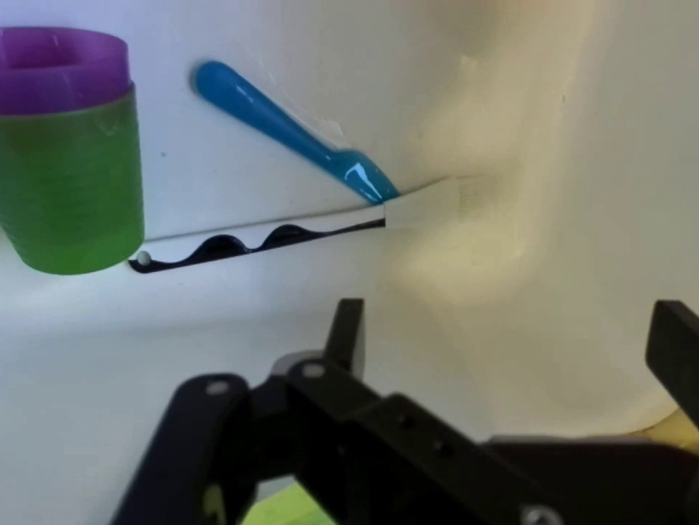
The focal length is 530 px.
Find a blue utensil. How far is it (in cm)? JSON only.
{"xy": [224, 88], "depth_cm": 30.5}
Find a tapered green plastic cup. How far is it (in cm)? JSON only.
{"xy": [53, 161], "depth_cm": 22.5}
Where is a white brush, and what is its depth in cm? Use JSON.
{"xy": [448, 201], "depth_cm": 40.4}
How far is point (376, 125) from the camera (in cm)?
35.9
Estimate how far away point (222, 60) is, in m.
0.30
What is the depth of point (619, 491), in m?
0.08
